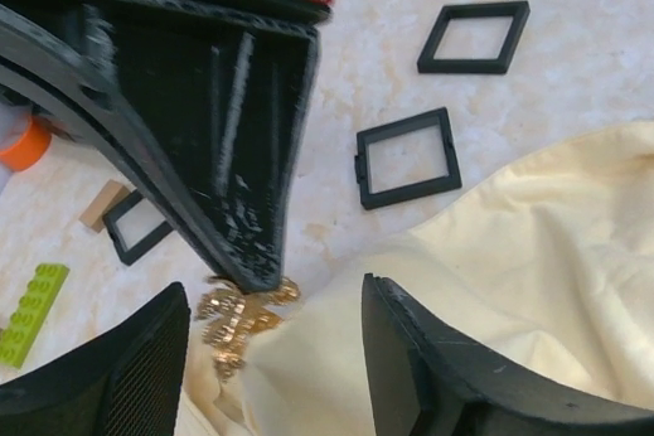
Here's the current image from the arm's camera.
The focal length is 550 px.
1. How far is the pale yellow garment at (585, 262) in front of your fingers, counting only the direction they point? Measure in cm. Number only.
8.6
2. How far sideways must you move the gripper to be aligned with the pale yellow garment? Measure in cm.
15.9 right
